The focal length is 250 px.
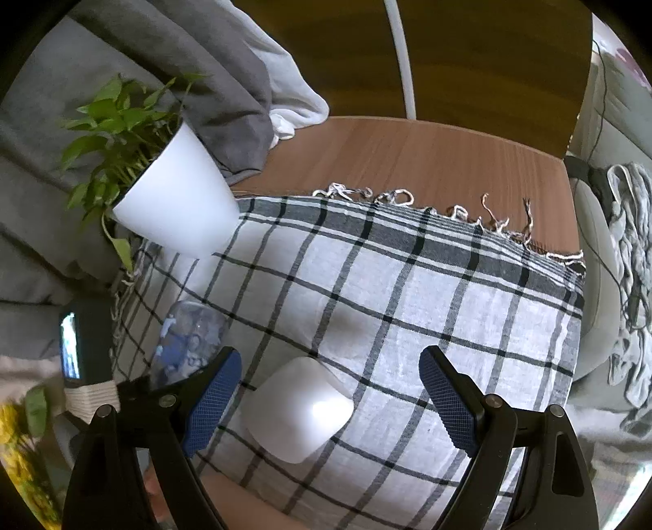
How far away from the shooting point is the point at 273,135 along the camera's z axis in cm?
34.8

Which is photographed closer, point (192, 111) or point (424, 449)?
point (424, 449)

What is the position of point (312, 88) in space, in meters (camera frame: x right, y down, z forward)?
(-0.028, -0.316, 0.326)

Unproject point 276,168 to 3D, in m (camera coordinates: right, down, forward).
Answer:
(-0.080, -0.170, 0.352)

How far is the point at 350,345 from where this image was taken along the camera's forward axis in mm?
215

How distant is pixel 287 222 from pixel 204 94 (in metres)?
0.22

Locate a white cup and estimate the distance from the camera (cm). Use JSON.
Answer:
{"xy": [300, 414], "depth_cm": 14.8}

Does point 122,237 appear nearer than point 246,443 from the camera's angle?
No

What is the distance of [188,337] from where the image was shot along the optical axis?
0.20 meters

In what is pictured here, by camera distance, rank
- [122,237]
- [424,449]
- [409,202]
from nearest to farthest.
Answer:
[424,449], [409,202], [122,237]

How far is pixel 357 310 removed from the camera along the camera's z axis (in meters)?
0.23

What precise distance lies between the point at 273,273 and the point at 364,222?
112mm

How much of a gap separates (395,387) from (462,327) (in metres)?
0.08

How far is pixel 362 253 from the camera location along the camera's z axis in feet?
0.81

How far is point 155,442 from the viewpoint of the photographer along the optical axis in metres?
0.05

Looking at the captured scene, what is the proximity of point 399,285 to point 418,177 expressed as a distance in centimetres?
14.3

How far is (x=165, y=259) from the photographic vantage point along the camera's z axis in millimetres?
342

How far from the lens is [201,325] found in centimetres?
20.8
